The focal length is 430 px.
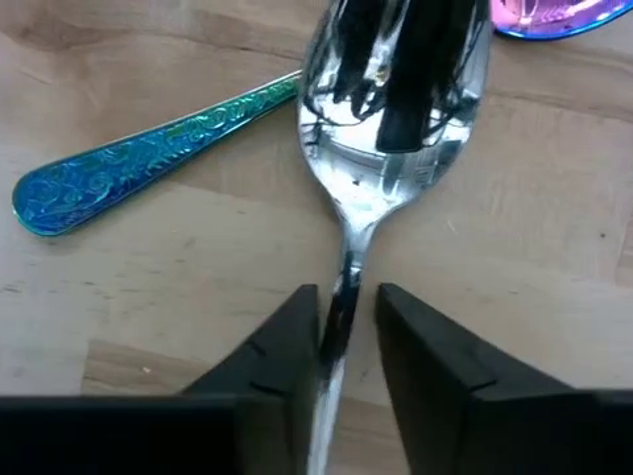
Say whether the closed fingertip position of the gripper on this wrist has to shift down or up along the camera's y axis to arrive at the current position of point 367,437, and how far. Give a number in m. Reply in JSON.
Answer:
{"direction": "down", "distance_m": 0.036}

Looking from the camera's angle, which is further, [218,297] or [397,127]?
[218,297]

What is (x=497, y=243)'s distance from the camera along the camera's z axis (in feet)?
0.374

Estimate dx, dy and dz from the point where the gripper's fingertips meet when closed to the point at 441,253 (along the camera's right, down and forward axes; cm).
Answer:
(2.3, -1.4, 0.5)

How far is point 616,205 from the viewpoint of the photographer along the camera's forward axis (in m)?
0.113

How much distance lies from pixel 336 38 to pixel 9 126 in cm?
9.5

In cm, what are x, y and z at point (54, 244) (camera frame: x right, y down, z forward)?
(-7.5, 0.2, 12.3)

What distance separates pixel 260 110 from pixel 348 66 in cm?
2.7

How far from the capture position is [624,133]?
11.2cm

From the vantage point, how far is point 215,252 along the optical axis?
123 millimetres

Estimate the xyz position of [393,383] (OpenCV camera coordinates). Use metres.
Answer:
(0.016, 0.031, 0.092)

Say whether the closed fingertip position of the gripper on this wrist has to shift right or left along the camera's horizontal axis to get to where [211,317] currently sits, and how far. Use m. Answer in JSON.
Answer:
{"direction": "left", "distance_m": 0.041}

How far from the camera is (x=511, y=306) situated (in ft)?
0.376

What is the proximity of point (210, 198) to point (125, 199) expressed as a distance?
2.4 centimetres

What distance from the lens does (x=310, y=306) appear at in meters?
0.091

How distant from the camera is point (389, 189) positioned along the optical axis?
9.9 cm

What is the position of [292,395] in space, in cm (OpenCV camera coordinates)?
(-0.3, 2.2, 6.0)

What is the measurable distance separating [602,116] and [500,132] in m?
0.027

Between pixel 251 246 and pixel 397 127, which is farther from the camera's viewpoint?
pixel 251 246

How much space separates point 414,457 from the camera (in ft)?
0.266

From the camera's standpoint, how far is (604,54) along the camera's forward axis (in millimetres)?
112

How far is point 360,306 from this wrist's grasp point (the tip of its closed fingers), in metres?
0.006

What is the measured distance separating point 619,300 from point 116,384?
0.143 m
